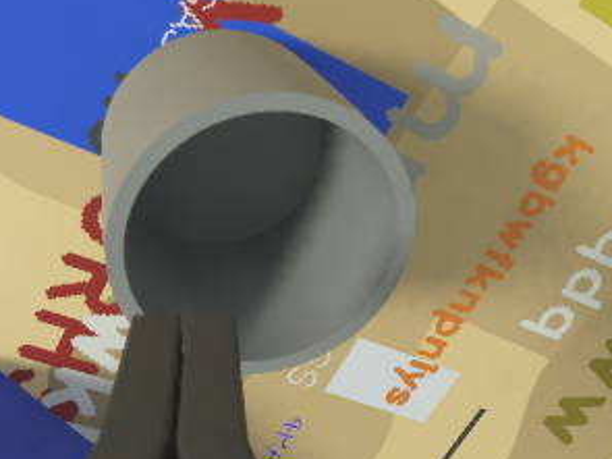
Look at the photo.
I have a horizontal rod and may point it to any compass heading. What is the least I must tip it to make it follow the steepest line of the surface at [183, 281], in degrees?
87
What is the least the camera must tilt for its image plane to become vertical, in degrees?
59
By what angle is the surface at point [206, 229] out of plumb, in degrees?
90
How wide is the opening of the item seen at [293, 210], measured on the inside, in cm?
5.9
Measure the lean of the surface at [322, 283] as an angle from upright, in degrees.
2
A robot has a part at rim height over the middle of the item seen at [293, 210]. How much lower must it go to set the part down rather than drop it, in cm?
5.3
